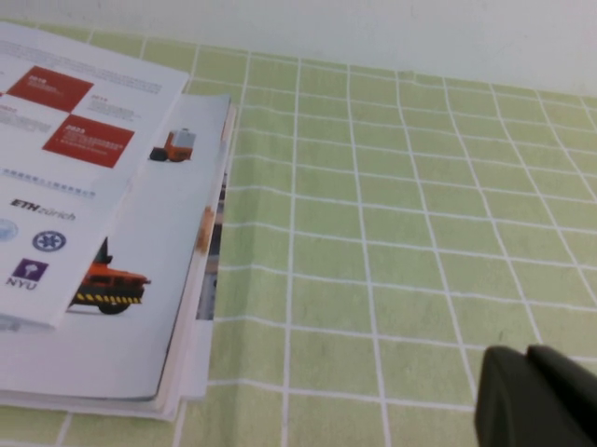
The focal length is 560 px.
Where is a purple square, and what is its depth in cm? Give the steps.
Pixel: (30, 269)
Opposite edges: (17, 266), (43, 273)
Apparent span = sqrt((43 - 17)^2 + (273 - 266)^2) = 27 px
Actual span ≈ 1.4 cm
Depth = focal length * actual span / apparent span = 560 * 1.4 / 27 = 29.0 cm
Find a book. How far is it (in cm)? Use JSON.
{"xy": [84, 107], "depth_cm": 42.5}
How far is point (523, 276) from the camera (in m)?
0.375
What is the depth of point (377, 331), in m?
0.320
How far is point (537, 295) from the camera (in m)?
0.362
